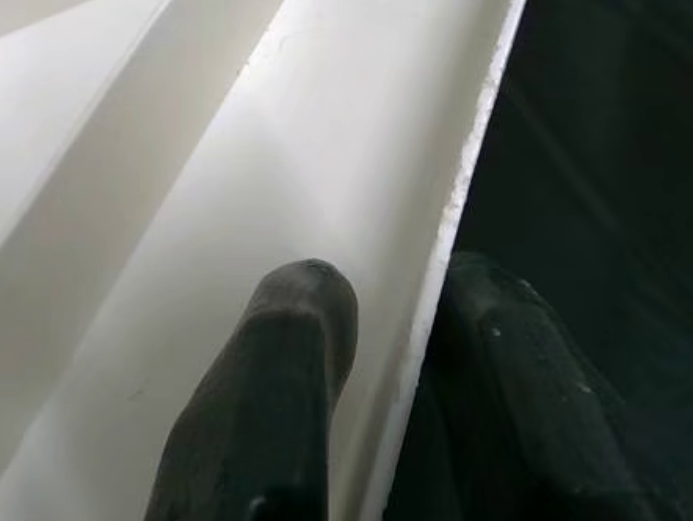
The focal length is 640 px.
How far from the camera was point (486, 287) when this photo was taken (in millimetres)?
78

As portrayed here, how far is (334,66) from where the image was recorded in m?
0.193

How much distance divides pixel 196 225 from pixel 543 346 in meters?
0.125

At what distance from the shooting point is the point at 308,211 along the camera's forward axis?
0.553 feet

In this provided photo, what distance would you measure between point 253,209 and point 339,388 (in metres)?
0.104

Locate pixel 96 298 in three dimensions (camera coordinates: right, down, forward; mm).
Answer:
(-62, 10, 158)

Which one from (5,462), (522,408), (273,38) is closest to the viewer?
(522,408)

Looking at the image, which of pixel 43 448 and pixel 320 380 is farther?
pixel 43 448

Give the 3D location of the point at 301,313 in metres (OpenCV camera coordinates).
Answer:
(-0.005, 0.006, 0.074)

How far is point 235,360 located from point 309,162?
11.8cm

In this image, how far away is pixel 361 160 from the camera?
17.4 cm

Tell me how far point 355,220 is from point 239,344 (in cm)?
9.0

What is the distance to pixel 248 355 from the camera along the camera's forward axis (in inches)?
2.68

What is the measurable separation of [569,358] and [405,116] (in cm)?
12.0

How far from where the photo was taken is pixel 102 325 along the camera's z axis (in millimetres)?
157

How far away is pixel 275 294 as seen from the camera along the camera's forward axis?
0.082 m

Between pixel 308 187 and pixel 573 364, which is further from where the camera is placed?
pixel 308 187

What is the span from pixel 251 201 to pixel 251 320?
0.106 metres

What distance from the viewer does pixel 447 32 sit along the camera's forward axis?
7.55 inches

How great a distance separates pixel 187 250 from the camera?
0.171 meters

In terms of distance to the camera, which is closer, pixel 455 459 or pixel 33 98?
pixel 455 459

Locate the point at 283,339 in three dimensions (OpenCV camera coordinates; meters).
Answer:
(-0.007, 0.008, 0.070)

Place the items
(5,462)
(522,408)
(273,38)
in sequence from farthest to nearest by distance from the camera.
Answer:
(273,38) → (5,462) → (522,408)
